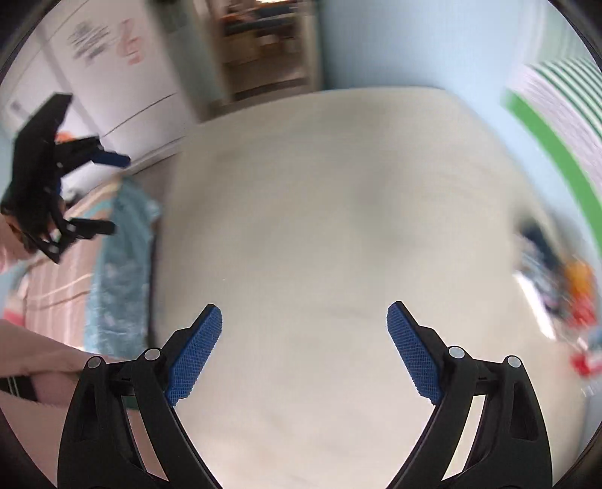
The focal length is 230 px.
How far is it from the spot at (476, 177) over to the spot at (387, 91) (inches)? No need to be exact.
The distance is about 10 in.
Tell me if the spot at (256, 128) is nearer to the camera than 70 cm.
yes
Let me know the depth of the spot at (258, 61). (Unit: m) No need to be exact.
About 1.82 m.
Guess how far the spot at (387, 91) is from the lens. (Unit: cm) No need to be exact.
The camera is 36 cm from the spot at (387, 91).
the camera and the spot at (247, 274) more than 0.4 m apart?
no
